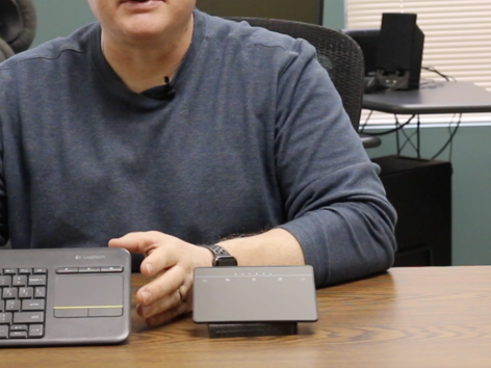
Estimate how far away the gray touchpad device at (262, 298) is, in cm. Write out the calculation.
Opposite edges: (192, 295), (315, 293)
Actual size ≈ 14.2 cm
Size in the image = √((315 - 192)² + (295 - 293)²) = 123 px
Focal length ≈ 880 px
Distance from the camera = focal length × actual size / size in the image = 880 × 14.2 / 123 = 101.6 cm
